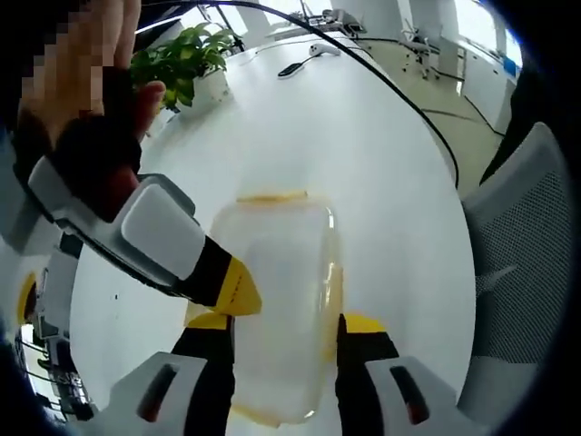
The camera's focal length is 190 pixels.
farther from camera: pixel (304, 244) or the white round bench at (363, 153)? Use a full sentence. Between pixel (304, 244) and the white round bench at (363, 153), the greater distance from the camera belongs to the white round bench at (363, 153).
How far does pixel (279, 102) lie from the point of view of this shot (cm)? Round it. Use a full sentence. In this image, the depth of pixel (279, 102) is roughly 38 centimetres.
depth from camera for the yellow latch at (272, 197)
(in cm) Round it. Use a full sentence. Relative to the camera, the yellow latch at (272, 197) sits at a depth of 25 centimetres.
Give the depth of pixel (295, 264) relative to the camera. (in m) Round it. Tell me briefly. Pixel (295, 264) lies at roughly 0.20 metres from the camera.
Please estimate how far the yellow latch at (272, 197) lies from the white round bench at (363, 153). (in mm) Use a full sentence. distance from the yellow latch at (272, 197) to the white round bench at (363, 153) is roughly 141 millimetres
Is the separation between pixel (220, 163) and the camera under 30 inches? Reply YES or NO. YES
